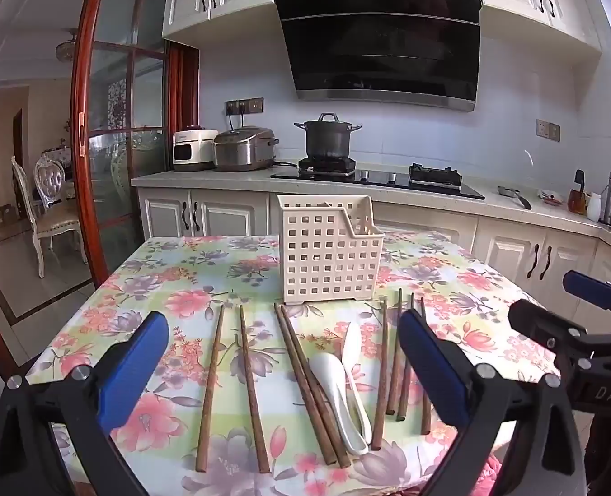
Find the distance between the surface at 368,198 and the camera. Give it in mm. 442
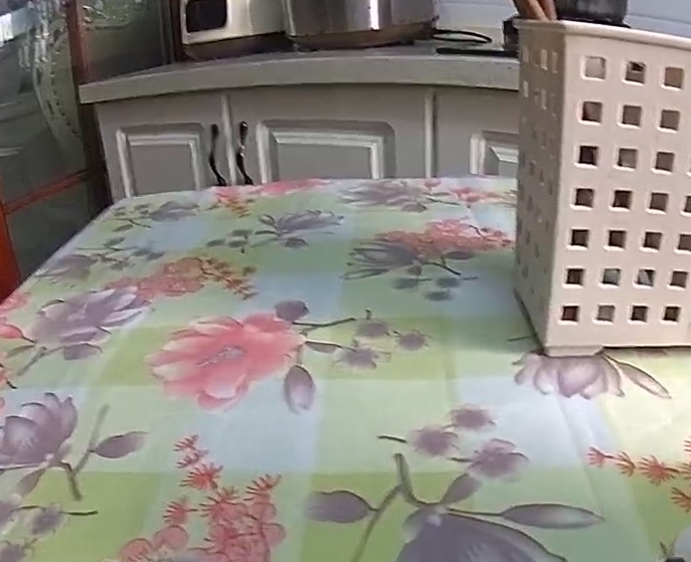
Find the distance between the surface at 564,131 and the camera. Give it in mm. 225
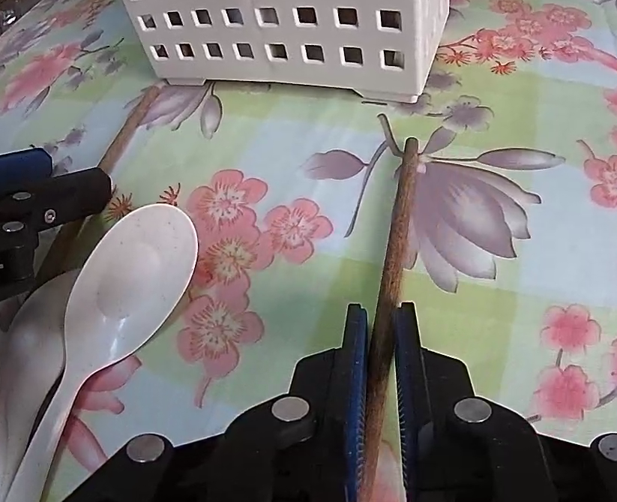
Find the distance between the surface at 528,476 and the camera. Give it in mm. 61
